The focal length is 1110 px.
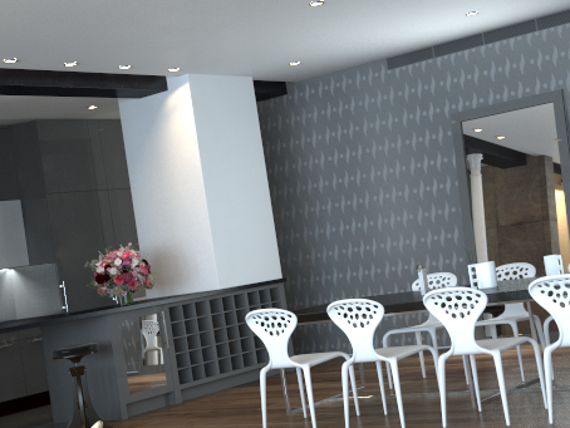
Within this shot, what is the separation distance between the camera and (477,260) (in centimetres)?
1064

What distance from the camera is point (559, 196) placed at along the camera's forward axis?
10.1 m

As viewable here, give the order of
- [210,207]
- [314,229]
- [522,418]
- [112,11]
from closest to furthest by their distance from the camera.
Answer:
[522,418] → [112,11] → [210,207] → [314,229]

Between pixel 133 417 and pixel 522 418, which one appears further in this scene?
pixel 133 417

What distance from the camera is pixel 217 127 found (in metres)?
10.8

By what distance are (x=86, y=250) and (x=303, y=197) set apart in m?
2.44

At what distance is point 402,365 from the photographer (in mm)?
10154

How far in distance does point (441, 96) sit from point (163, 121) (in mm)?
2727

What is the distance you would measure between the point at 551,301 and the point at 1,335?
6.77m

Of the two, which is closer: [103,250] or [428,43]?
[428,43]

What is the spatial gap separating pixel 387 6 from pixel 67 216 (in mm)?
4877

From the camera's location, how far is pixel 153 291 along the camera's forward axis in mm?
11063

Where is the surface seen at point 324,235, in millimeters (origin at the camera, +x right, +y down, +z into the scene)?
(428, 229, 11974)

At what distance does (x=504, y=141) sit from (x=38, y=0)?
4973 mm

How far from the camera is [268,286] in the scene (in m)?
11.1

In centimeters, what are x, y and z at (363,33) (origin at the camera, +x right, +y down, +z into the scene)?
(69, -160, 980)

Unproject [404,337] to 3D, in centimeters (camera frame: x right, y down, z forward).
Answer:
(123, 126, 1140)

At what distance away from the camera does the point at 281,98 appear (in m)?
12.2

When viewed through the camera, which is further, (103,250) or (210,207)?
(103,250)

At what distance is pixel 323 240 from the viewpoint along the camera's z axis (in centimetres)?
1199

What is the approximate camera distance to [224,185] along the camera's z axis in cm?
1076

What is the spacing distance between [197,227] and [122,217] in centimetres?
235

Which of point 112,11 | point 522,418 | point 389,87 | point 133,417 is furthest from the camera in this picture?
point 389,87
